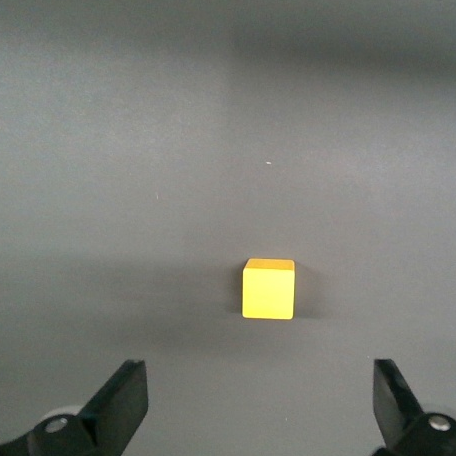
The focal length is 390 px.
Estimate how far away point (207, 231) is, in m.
0.417
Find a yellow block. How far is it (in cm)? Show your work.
Pixel: (267, 289)
Edges: (242, 288), (294, 289)
Apparent size = sqrt((294 - 242)^2 + (289 - 288)^2) = 52 px
Actual size ≈ 5.0 cm
Depth = focal length * actual size / apparent size = 390 * 5.0 / 52 = 37.5 cm
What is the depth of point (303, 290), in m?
0.425
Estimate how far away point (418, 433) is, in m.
0.101
